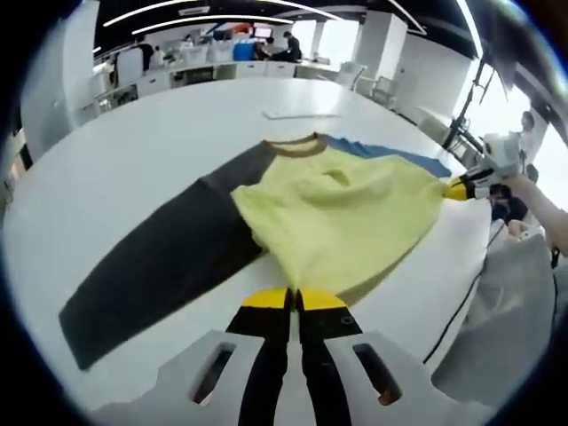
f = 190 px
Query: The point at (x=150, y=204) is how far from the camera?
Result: Roughly 0.210 metres
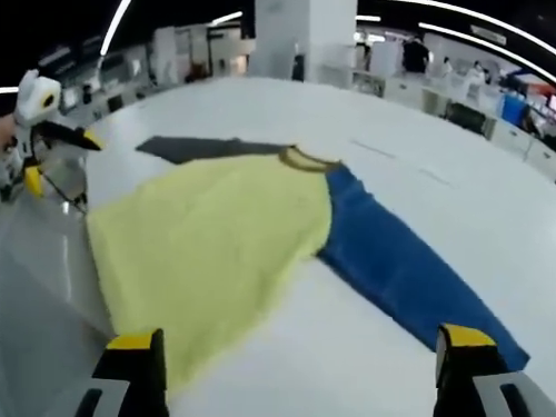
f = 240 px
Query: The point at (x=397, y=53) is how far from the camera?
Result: Roughly 1.829 metres
